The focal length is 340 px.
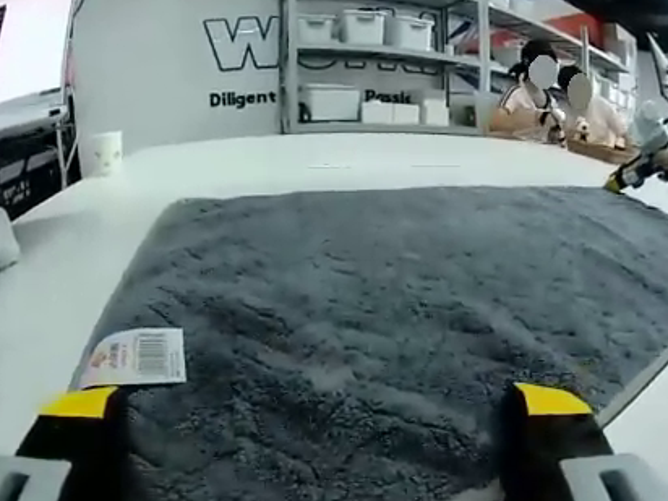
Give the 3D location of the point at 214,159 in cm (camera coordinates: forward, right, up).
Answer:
(63.2, -23.4, 17.9)

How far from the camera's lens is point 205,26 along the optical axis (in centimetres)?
213.5

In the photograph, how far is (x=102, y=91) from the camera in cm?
205.1

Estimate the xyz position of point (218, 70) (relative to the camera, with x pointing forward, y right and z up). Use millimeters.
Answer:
(2319, -896, 1416)

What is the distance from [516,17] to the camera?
2207 millimetres

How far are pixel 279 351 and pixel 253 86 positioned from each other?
274.2cm

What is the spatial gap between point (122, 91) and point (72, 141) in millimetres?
573

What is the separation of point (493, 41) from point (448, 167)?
3.242m

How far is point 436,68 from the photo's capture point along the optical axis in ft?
9.163

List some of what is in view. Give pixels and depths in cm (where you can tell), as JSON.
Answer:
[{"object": "white table", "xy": [273, 161]}, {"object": "towel", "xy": [419, 323], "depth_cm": 15.9}, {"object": "white tag", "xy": [133, 359], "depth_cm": 12.1}]

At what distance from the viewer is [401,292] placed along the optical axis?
7.26 inches

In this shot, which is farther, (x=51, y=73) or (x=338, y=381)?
(x=51, y=73)

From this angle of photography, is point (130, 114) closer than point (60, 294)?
No

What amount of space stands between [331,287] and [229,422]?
0.101 metres

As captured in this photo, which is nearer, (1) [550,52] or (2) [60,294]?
(2) [60,294]

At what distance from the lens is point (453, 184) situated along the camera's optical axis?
435mm

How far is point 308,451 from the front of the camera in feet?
0.311

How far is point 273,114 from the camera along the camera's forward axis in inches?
101.89
